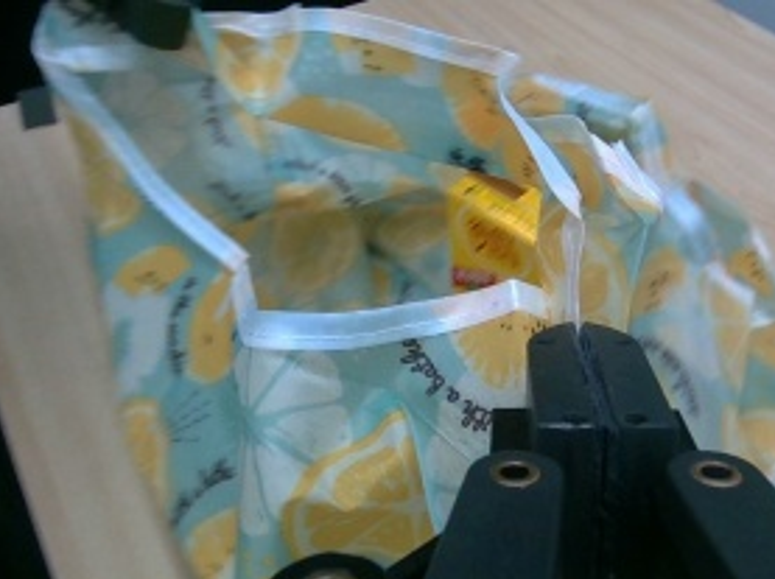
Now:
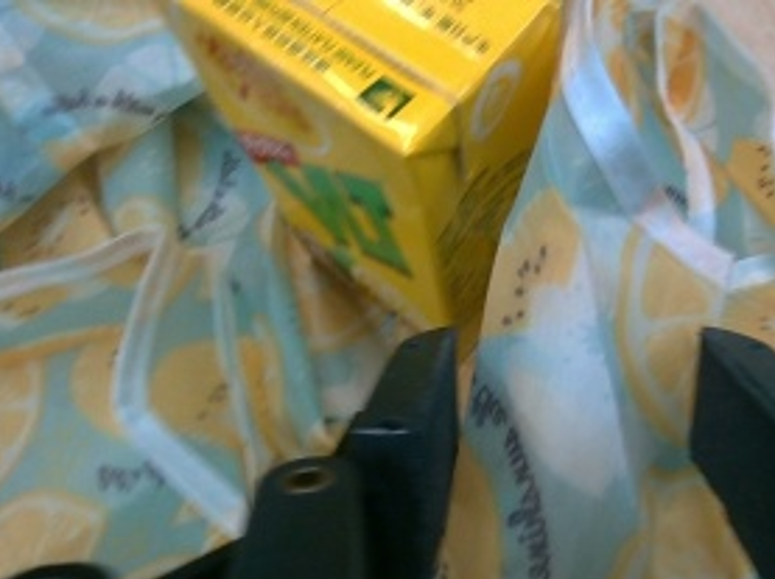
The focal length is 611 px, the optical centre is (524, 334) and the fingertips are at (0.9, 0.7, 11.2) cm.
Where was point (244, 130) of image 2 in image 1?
[461, 266]
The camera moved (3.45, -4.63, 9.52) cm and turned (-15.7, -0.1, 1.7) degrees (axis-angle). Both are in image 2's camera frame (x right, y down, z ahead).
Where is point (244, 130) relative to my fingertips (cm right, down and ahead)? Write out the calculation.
Same point in image 1: (461, 266)
Lens distortion: small
Without the rotation = (461, 266) rotated by (15.7, 0.1, -1.7) degrees = (453, 89)
Parallax in x = 453 - 244 = 209 px
Pixels from centre = 453 - 524 = -71 px
Depth = (focal length * move right - pixels from centre * move ahead) / parallax = (611 * 3.45 - (-71) * 9.52) / 209 = (2107.95 - (-675.92)) / 209 = 2783.87 / 209 = 13.3 cm
Right of the camera = (x - centre x) * depth / focal length = (244 - 524) * 13.3 / 611 = -6.1 cm
Down from the camera = (y - centre y) * depth / focal length = (130 - 334) * 13.3 / 611 = -4.4 cm
Offset = (right, down, depth) - fingertips = (-6.1, -4.4, 13.3) - (0.9, 0.7, 11.2) = (-7.0, -5.1, 2.1) cm
Between the fingers? no
